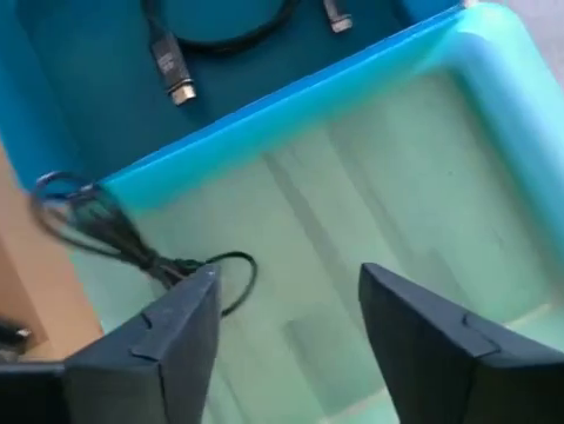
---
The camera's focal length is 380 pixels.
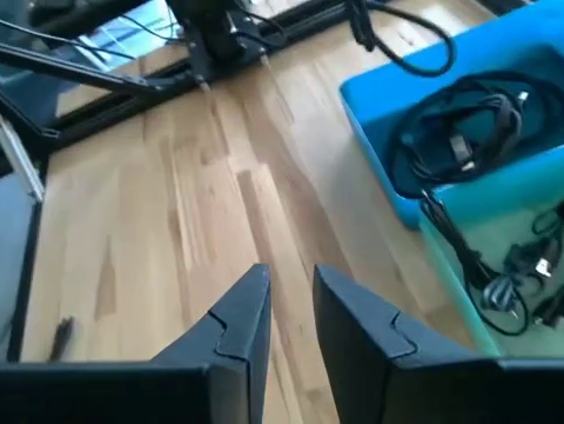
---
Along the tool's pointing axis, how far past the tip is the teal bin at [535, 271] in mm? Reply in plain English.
189 mm forward.

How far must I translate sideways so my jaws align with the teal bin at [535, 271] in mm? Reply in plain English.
About 225 mm to the right.

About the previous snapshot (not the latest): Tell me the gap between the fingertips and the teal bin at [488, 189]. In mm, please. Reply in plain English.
Around 202 mm to the teal bin at [488, 189].

